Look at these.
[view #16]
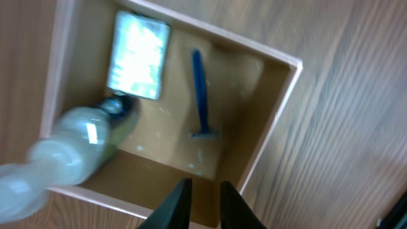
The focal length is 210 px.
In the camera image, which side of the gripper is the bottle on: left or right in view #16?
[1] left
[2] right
1
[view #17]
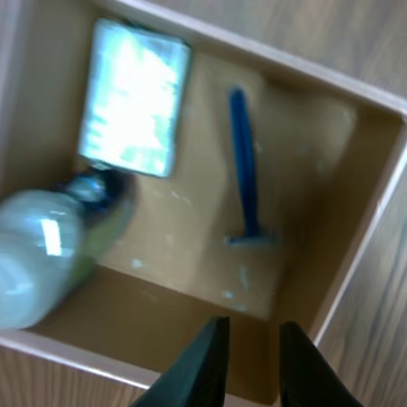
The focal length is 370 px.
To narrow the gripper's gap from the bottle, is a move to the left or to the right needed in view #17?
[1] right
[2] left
2
